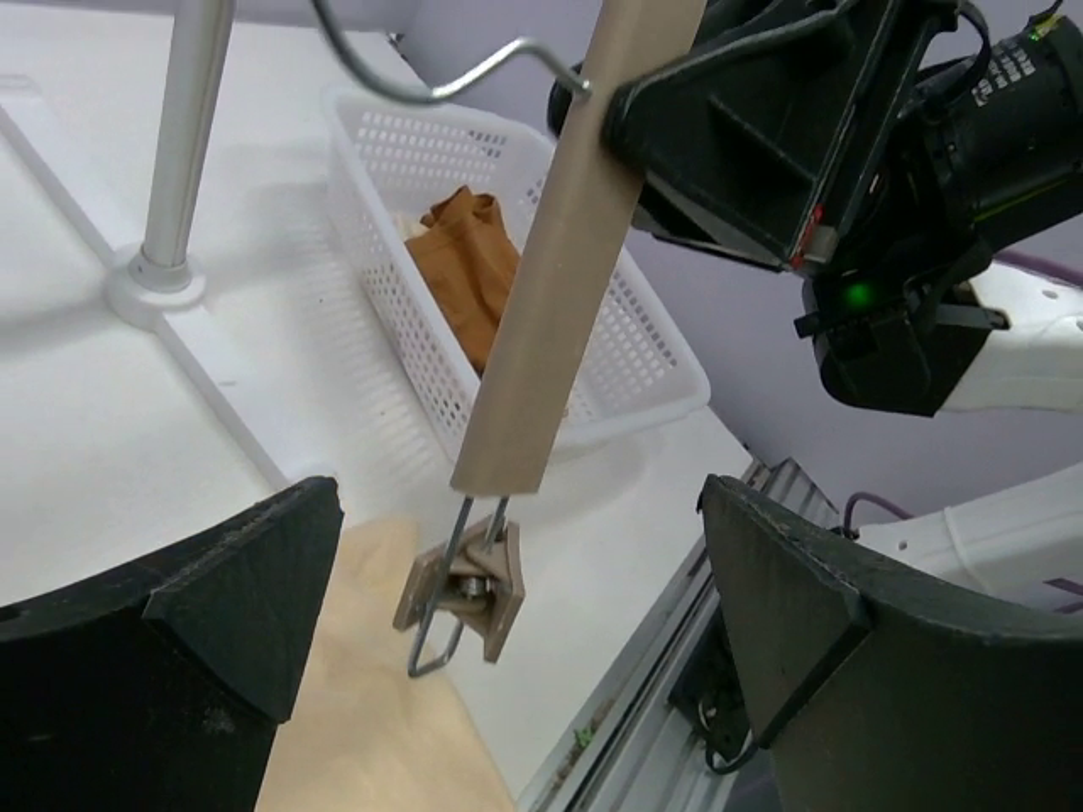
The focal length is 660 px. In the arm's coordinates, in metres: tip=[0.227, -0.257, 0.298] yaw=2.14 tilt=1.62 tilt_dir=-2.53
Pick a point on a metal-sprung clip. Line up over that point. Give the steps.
Metal-sprung clip: pixel (462, 596)
Where the gripper would land: (452, 556)
Gap right in the image ≈ 0.008 m
Gap up in the image ≈ -0.005 m
Image right, in the arm's axes = (cos(yaw), sin(yaw)) = (cos(2.14), sin(2.14)) = (-0.539, 0.842)
Image up, in the arm's axes = (-sin(yaw), cos(yaw)) = (-0.842, -0.539)
Move = gap right * image right + gap up * image up = 0.008 * (-0.539, 0.842) + (-0.005) * (-0.842, -0.539) = (0.000, 0.009) m
Goal = tip + move = (0.227, -0.257) + (0.000, 0.009) = (0.227, -0.248) m
Distance to move = sqrt(0.000^2 + 0.009^2) = 0.009 m
Lined up before the move (within 0.02 m)? 0.009 < 0.02, so yes
